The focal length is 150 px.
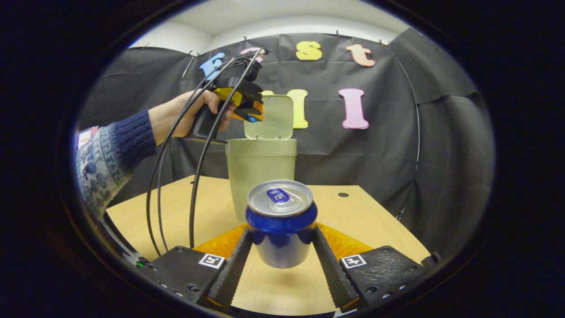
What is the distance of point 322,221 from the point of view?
43.5 centimetres

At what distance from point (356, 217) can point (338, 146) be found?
19.37 inches

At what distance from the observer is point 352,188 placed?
0.736 metres

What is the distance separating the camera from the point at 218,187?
2.412 feet

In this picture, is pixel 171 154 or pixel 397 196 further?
pixel 171 154

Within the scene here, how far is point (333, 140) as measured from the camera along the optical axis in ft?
2.581

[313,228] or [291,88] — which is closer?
[313,228]

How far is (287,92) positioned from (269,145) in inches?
26.18

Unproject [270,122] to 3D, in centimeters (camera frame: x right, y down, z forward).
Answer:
(-5.5, -18.1, 52.1)

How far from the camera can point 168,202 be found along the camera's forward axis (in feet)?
1.474

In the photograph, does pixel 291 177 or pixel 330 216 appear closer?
pixel 291 177

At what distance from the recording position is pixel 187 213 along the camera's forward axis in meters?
0.417

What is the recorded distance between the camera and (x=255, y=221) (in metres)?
0.098

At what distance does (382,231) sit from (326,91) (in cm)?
88.2

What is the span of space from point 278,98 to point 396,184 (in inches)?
35.69

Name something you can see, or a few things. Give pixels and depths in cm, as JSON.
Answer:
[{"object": "wooden desktop", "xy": [362, 221], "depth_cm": 40.4}, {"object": "blue aluminium pop can", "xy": [280, 223], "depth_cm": 9.3}]

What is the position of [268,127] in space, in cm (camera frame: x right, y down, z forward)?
(-6.3, -15.8, 52.8)

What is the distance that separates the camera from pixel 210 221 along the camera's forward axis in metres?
0.400
